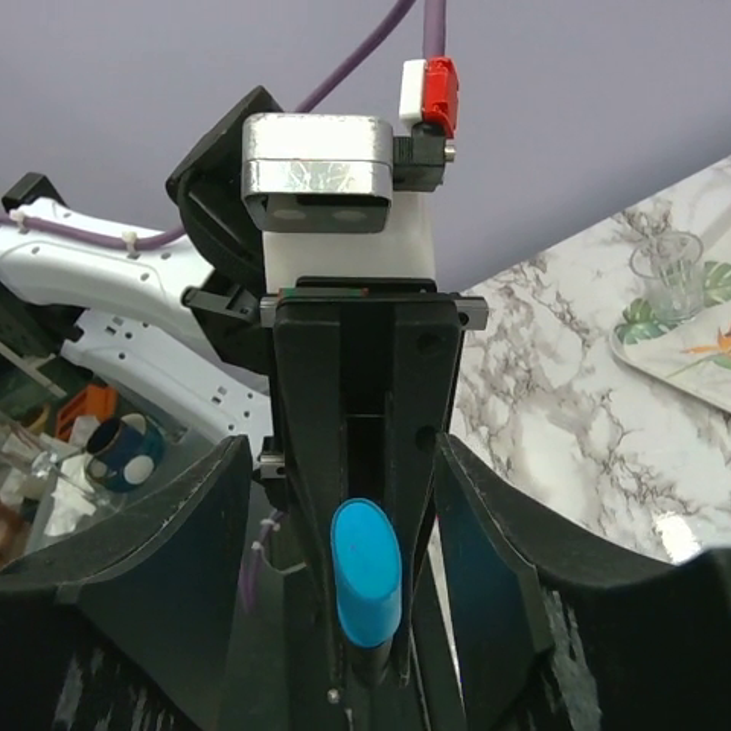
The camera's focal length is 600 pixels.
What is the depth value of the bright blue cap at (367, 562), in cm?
13 centimeters.
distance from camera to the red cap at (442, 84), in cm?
17 centimeters.
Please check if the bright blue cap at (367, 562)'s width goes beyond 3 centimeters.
No.
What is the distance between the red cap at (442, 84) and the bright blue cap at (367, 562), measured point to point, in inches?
5 inches.
